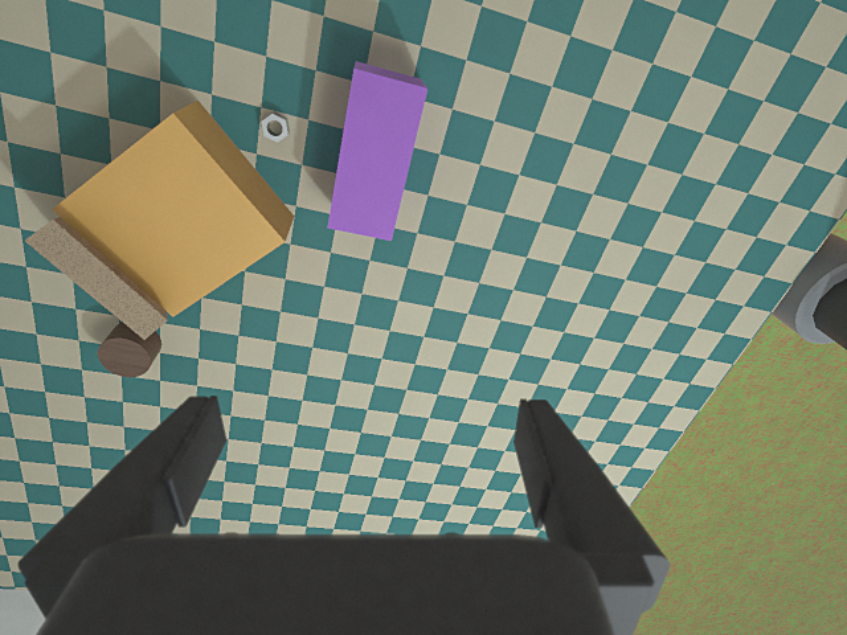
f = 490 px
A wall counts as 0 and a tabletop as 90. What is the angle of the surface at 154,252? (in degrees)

90

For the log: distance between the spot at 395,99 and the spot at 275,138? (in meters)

0.093

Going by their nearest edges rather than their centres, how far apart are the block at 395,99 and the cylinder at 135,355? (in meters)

0.187

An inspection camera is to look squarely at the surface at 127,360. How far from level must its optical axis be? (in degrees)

90

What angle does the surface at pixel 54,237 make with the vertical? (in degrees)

63

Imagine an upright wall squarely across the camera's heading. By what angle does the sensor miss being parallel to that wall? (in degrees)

58

